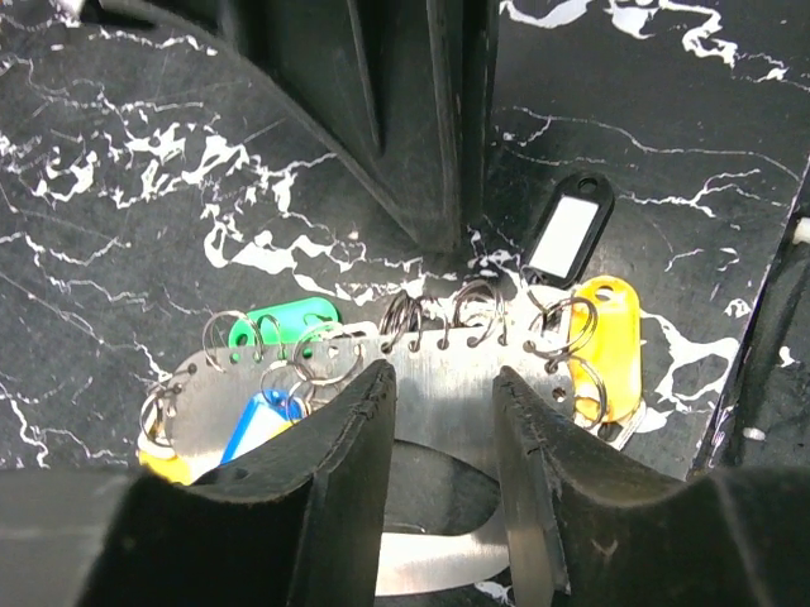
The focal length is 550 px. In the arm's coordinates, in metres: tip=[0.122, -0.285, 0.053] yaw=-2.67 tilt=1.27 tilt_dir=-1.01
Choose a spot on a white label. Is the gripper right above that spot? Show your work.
White label: pixel (573, 214)
Where the gripper would land: (468, 396)
Error right in the image ≈ 0.039 m
Error up in the image ≈ 0.065 m
Image right, in the arm's axes = (cos(yaw), sin(yaw)) = (cos(-2.67), sin(-2.67)) = (-0.891, -0.454)
Image up, in the arm's axes = (-sin(yaw), cos(yaw)) = (0.454, -0.891)
Move = error right × image right + error up × image up = 0.039 × (-0.891, -0.454) + 0.065 × (0.454, -0.891) = (-0.005, -0.076) m
Target = tip + move = (0.122, -0.285) + (-0.005, -0.076) = (0.117, -0.361) m
Length of the move = √((-0.005)² + (-0.076)²) = 0.076 m
Lined up (within 0.02 m)? 0.076 ≥ 0.02, so no
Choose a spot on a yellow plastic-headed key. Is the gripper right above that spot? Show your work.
Yellow plastic-headed key: pixel (608, 350)
Where the gripper would land: (468, 396)
Error right in the image ≈ 0.044 m
Error up in the image ≈ 0.012 m
Image right, in the arm's axes = (cos(yaw), sin(yaw)) = (cos(-2.67), sin(-2.67)) = (-0.891, -0.454)
Image up, in the arm's axes = (-sin(yaw), cos(yaw)) = (0.454, -0.891)
Move = error right × image right + error up × image up = 0.044 × (-0.891, -0.454) + 0.012 × (0.454, -0.891) = (-0.034, -0.031) m
Target = tip + move = (0.122, -0.285) + (-0.034, -0.031) = (0.088, -0.316) m
Length of the move = √((-0.034)² + (-0.031)²) = 0.046 m
Lined up (within 0.02 m)? 0.046 ≥ 0.02, so no
